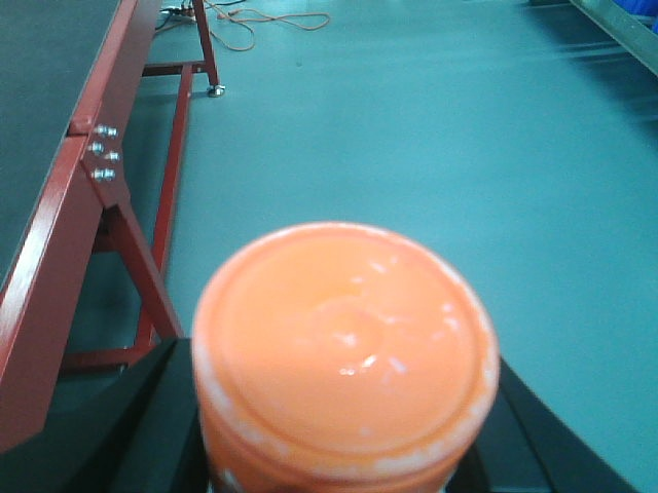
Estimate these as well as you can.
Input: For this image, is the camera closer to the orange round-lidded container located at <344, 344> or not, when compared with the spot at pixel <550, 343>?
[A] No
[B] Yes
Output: B
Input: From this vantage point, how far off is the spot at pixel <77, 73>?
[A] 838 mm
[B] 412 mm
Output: A
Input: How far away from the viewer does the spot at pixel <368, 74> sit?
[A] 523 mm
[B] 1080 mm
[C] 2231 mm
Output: C
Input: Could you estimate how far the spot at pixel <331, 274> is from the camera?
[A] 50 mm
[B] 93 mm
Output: B
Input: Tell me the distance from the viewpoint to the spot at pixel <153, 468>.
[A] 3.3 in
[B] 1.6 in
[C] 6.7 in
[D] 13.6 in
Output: A
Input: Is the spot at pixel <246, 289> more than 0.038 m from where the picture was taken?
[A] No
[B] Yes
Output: B
